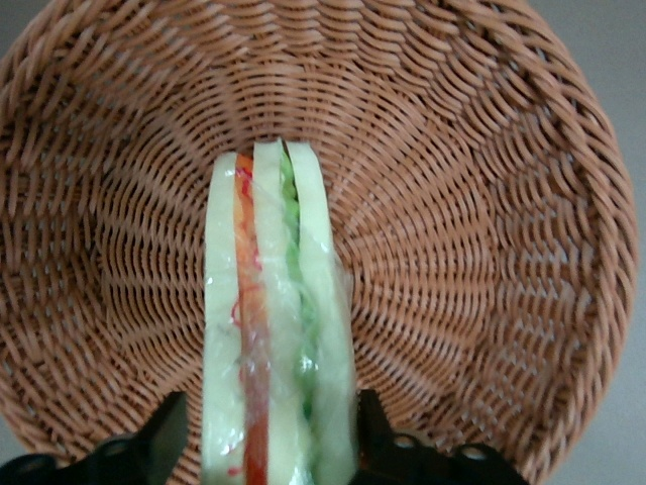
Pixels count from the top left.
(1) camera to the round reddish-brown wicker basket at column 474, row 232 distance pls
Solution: around 8.3 inches
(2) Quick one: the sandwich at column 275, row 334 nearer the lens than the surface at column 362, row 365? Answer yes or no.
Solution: yes
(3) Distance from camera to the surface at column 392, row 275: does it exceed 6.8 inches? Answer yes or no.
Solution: yes
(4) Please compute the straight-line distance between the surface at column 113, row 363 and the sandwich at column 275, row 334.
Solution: around 4.9 inches
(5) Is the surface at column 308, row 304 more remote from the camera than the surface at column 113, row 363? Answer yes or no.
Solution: no
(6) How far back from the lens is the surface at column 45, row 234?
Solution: around 7.6 inches
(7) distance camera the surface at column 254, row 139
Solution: around 8.4 inches
